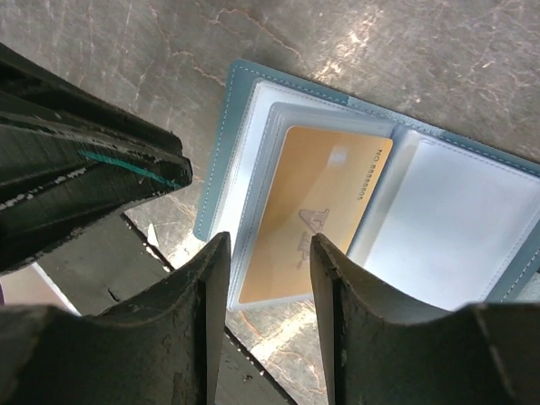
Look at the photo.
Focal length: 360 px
### What is the depth value of the orange-tan credit card seen at <312, 212>?
(A) 5.6 in (B) 9.5 in
(A)

### Of the card holder seen at <244, 98> and the surface at <375, 108>, which one is farther from the camera?
(A) the card holder seen at <244, 98> (B) the surface at <375, 108>
(A)

### Of the two, the surface at <338, 28> and the surface at <147, 234>, which is closest to the camera?
(A) the surface at <338, 28> (B) the surface at <147, 234>
(A)

### How far is it from the orange-tan credit card seen at <312, 212> over to the surface at <147, 234>?
(A) 3.6 in (B) 5.9 in
(B)

### Find how much deeper the surface at <201, 212> is than the surface at <460, 184> in this image.
(A) 1.0 in (B) 2.1 in (C) 2.9 in (D) 1.5 in
(C)

### I'd like to know the distance between the surface at <201, 212> and the card holder seen at <244, 98>.
(A) 1.2 in (B) 1.9 in (C) 3.0 in
(C)

